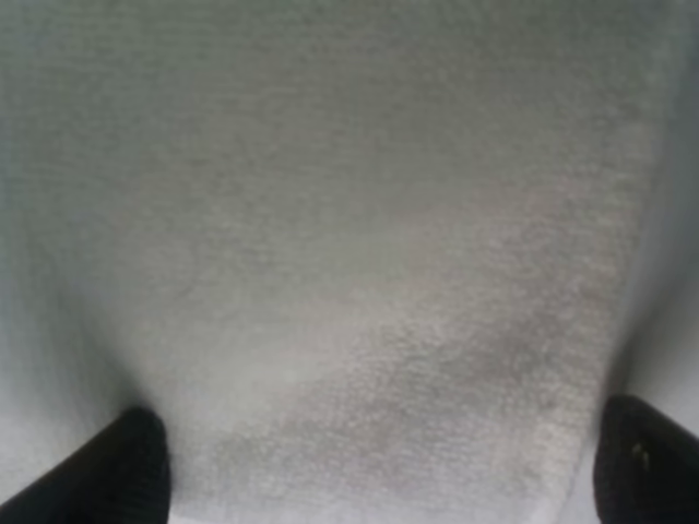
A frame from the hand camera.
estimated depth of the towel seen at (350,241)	4.0 in
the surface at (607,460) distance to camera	4.2 in
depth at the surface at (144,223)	3.9 in
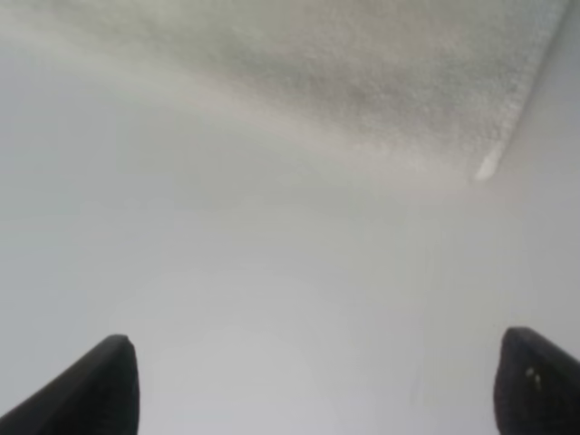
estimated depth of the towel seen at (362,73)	8.1 in
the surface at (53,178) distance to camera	9.3 in
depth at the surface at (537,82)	7.7 in
